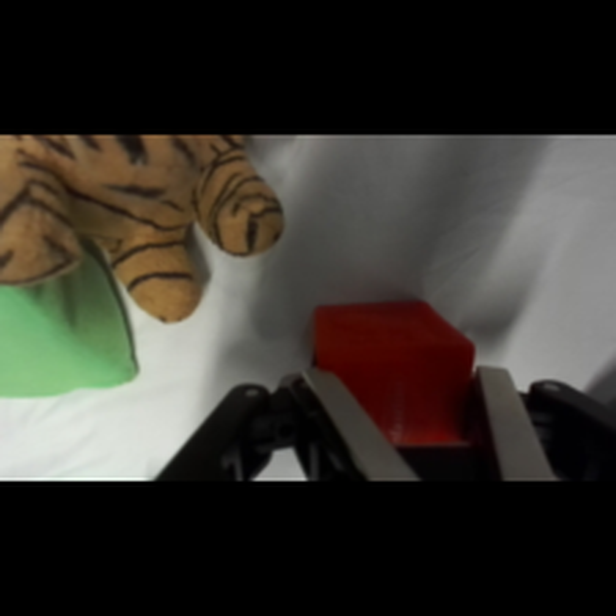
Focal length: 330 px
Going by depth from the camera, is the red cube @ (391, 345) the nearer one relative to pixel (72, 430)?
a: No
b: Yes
b: Yes
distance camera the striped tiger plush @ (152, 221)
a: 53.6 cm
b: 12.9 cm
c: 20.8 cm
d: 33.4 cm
b: 12.9 cm
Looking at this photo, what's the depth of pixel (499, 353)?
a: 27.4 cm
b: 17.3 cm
b: 17.3 cm
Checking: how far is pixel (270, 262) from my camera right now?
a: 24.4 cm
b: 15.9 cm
b: 15.9 cm
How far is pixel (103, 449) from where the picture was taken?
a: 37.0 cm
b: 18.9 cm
b: 18.9 cm
